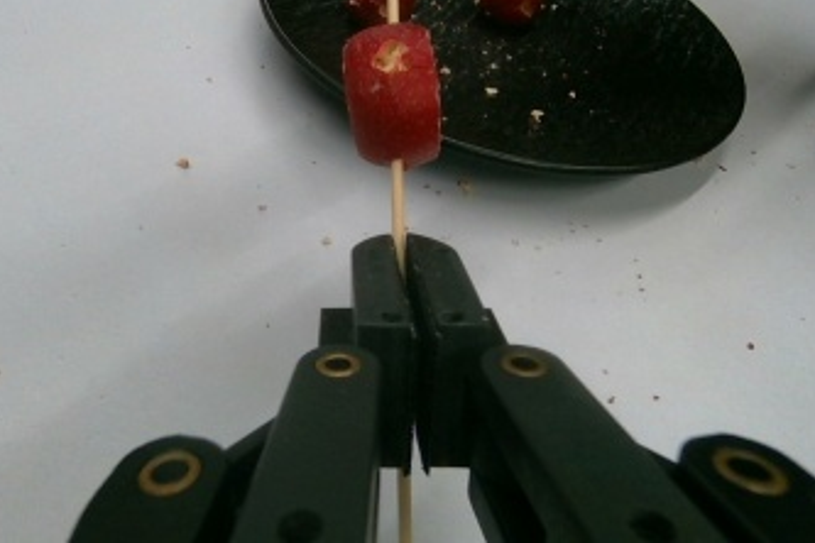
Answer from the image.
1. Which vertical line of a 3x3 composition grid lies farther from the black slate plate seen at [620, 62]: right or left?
Left.
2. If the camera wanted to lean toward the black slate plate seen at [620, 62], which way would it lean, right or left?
Right.
